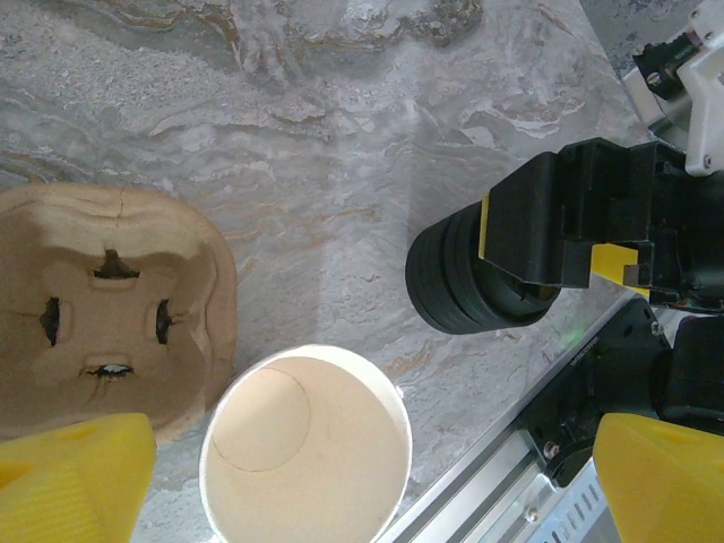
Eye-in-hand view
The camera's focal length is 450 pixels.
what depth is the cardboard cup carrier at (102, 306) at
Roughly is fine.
Approximately 0.21 meters.
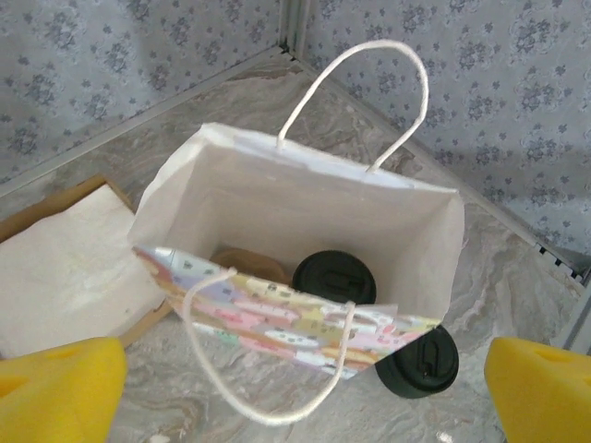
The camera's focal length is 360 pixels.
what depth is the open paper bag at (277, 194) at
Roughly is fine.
Approximately 0.35 meters.
